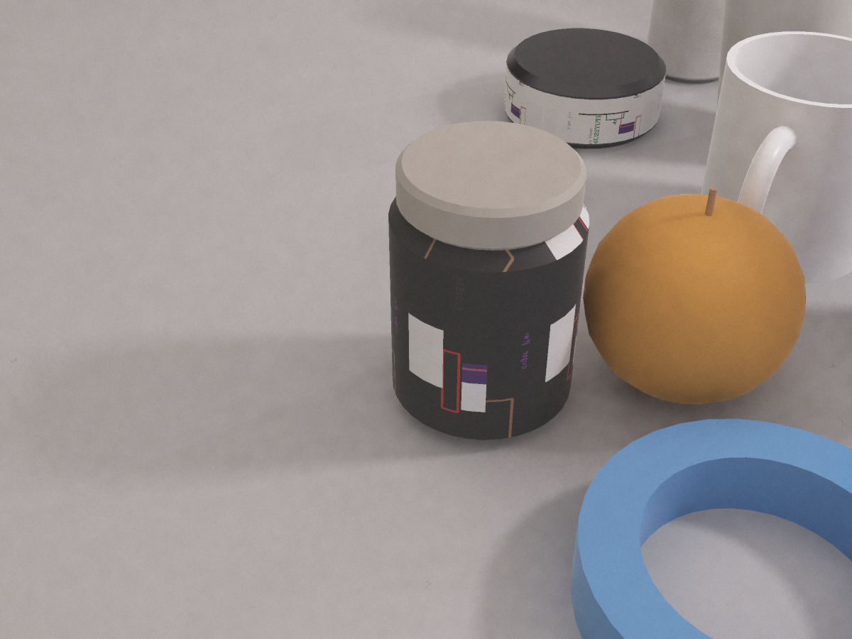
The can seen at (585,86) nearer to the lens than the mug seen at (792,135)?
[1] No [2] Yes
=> 1
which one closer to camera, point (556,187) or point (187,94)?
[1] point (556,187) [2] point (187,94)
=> 1
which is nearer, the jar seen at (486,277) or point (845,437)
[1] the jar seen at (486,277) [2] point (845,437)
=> 1
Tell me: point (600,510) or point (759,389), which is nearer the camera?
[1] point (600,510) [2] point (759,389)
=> 1
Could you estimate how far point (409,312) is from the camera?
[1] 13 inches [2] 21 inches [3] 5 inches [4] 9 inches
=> 1
